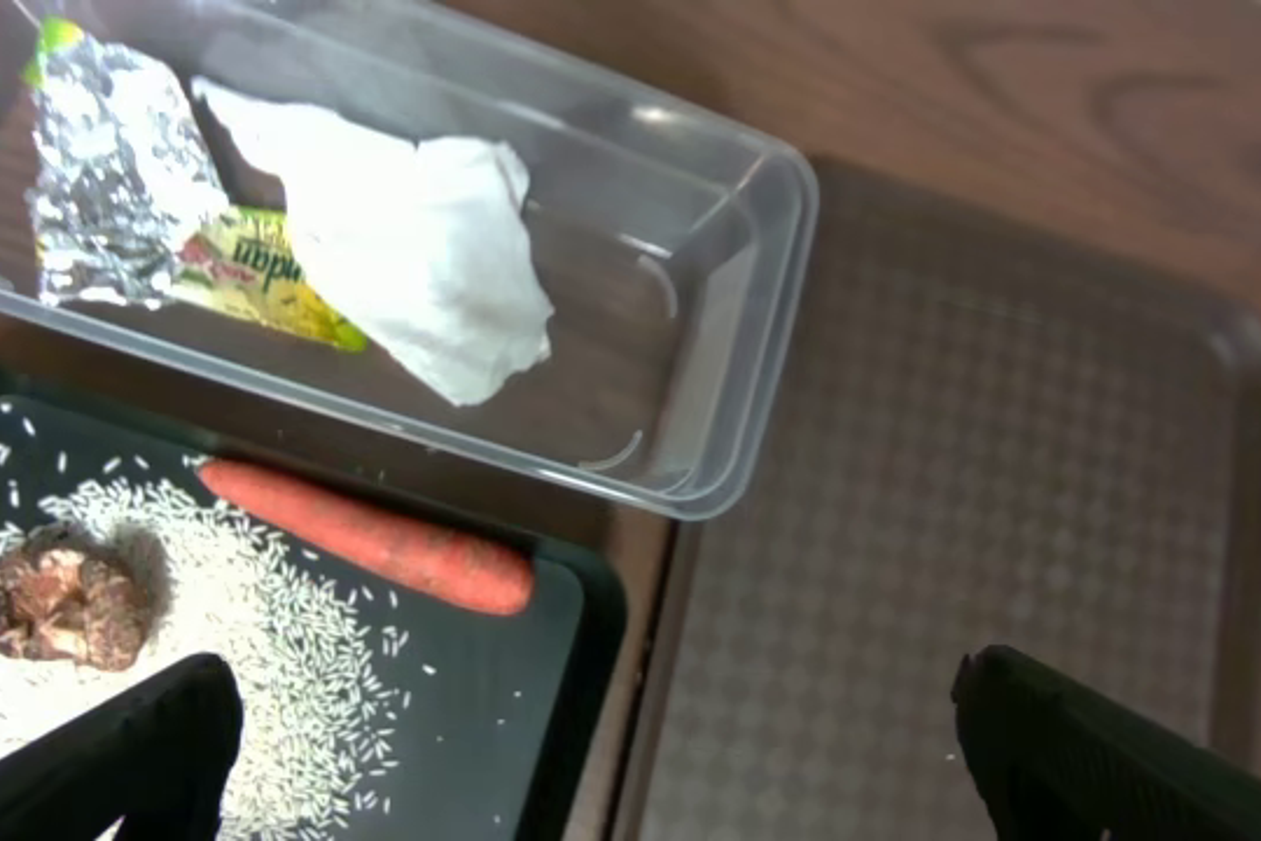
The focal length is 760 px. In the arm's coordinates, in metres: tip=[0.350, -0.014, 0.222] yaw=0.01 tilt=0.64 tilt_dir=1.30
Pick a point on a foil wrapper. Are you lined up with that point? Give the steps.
Foil wrapper: pixel (124, 195)
Spot straight below the gripper: (489, 588)
Gap right in the image ≈ -0.144 m
Gap up in the image ≈ 0.147 m
Image right, in the arm's axes = (cos(yaw), sin(yaw)) = (cos(0.01), sin(0.01)) = (1.000, 0.010)
Image up, in the arm's axes = (-sin(yaw), cos(yaw)) = (-0.010, 1.000)
Move = gap right * image right + gap up * image up = -0.144 * (1.000, 0.010) + 0.147 * (-0.010, 1.000) = (-0.145, 0.146) m
New position = tip + move = (0.350, -0.014) + (-0.145, 0.146) = (0.205, 0.132) m
Distance to move = sqrt((-0.145)^2 + 0.146^2) = 0.206 m
Lined up (within 0.02 m)? 0.206 >= 0.02, so no
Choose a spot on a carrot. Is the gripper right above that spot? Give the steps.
Carrot: pixel (426, 557)
Spot straight below the gripper: (489, 588)
Gap right in the image ≈ -0.025 m
Gap up in the image ≈ 0.012 m
Image right, in the arm's axes = (cos(yaw), sin(yaw)) = (cos(0.01), sin(0.01)) = (1.000, 0.010)
Image up, in the arm's axes = (-sin(yaw), cos(yaw)) = (-0.010, 1.000)
Move = gap right * image right + gap up * image up = -0.025 * (1.000, 0.010) + 0.012 * (-0.010, 1.000) = (-0.025, 0.012) m
New position = tip + move = (0.350, -0.014) + (-0.025, 0.012) = (0.325, -0.002) m
Distance to move = sqrt((-0.025)^2 + 0.012^2) = 0.028 m
Lined up (within 0.02 m)? 0.028 >= 0.02, so no
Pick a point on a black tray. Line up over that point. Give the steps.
Black tray: pixel (489, 748)
Spot straight below the gripper: (489, 588)
Gap right in the image ≈ 0.003 m
Gap up in the image ≈ -0.065 m
Image right, in the arm's axes = (cos(yaw), sin(yaw)) = (cos(0.01), sin(0.01)) = (1.000, 0.010)
Image up, in the arm's axes = (-sin(yaw), cos(yaw)) = (-0.010, 1.000)
Move = gap right * image right + gap up * image up = 0.003 * (1.000, 0.010) + (-0.065) * (-0.010, 1.000) = (0.004, -0.065) m
New position = tip + move = (0.350, -0.014) + (0.004, -0.065) = (0.354, -0.079) m
Distance to move = sqrt(0.004^2 + (-0.065)^2) = 0.065 m
Lined up before the move (within 0.02 m)? 0.065 >= 0.02, so no
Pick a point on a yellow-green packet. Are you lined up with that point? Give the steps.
Yellow-green packet: pixel (239, 279)
Spot straight below the gripper: (489, 588)
Gap right in the image ≈ -0.101 m
Gap up in the image ≈ 0.118 m
Image right, in the arm's axes = (cos(yaw), sin(yaw)) = (cos(0.01), sin(0.01)) = (1.000, 0.010)
Image up, in the arm's axes = (-sin(yaw), cos(yaw)) = (-0.010, 1.000)
Move = gap right * image right + gap up * image up = -0.101 * (1.000, 0.010) + 0.118 * (-0.010, 1.000) = (-0.102, 0.117) m
New position = tip + move = (0.350, -0.014) + (-0.102, 0.117) = (0.248, 0.103) m
Distance to move = sqrt((-0.102)^2 + 0.117^2) = 0.155 m
Lined up (within 0.02 m)? 0.155 >= 0.02, so no
